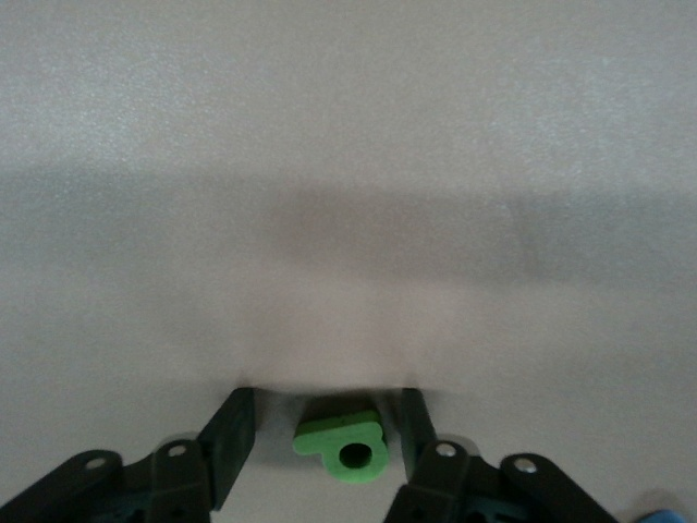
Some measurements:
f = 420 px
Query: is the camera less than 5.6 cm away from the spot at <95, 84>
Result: no
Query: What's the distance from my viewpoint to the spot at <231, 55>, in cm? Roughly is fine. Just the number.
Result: 13
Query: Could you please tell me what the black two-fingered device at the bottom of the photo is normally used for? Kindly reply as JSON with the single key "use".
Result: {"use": "gripping and picking up objects"}
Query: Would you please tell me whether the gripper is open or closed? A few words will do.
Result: It is open.
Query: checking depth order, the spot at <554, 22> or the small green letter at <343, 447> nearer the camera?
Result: spot at <554, 22>
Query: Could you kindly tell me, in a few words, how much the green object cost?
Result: Sorry, I can't tell.
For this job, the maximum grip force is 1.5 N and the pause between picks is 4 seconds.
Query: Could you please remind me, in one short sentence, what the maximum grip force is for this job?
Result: The maximum grip force is 1.5 N.
